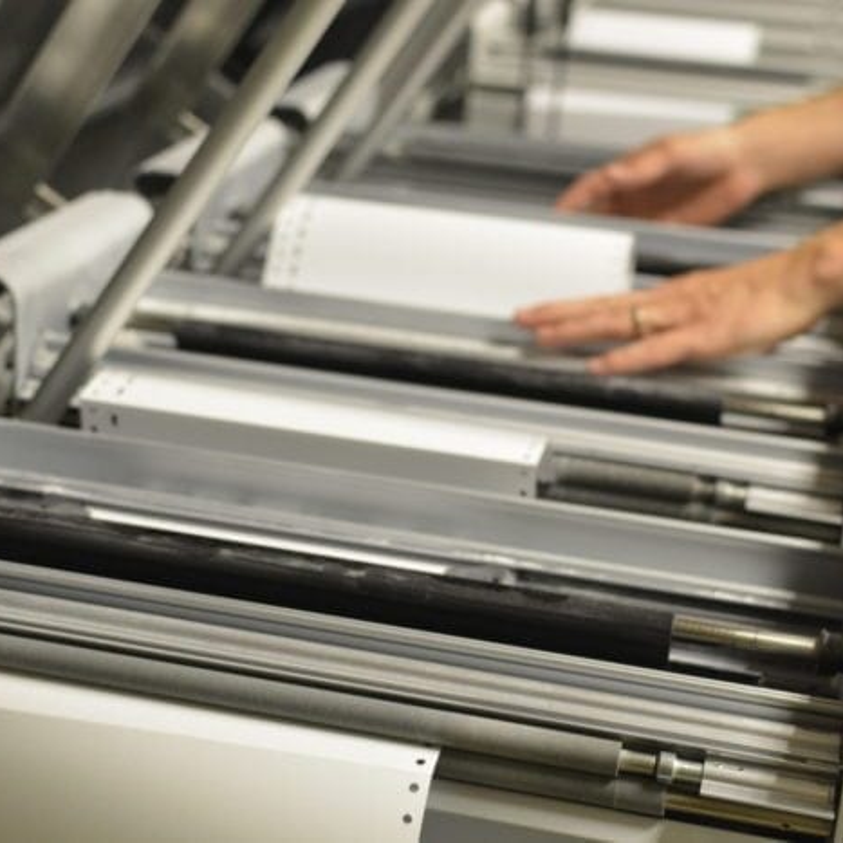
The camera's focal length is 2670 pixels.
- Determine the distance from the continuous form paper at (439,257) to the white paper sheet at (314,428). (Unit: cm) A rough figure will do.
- 29 cm
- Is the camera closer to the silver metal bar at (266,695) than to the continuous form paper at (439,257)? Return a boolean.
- true
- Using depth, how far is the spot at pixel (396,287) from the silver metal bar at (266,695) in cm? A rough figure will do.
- 55 cm
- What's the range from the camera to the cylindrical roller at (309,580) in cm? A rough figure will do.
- 122 cm
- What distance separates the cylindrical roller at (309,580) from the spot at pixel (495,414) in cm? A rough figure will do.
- 27 cm
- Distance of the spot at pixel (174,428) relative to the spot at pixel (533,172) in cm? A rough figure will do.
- 70 cm
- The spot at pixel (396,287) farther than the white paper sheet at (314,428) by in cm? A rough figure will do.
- 25 cm
